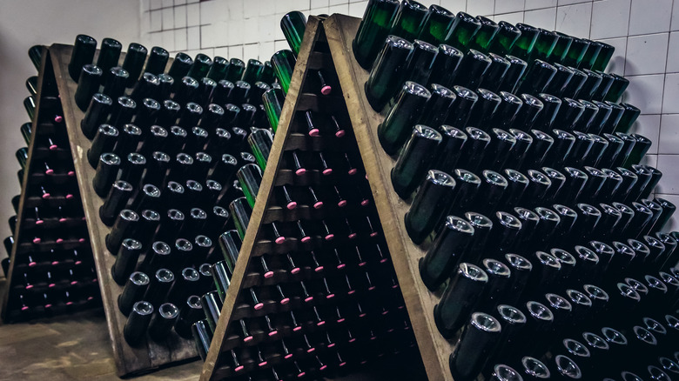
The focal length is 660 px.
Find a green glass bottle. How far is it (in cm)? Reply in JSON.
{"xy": [387, 72], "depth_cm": 171.8}
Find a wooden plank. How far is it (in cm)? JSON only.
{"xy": [99, 250], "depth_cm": 244.7}
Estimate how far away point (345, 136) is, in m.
2.00
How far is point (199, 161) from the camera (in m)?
2.54
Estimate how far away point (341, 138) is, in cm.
200.7
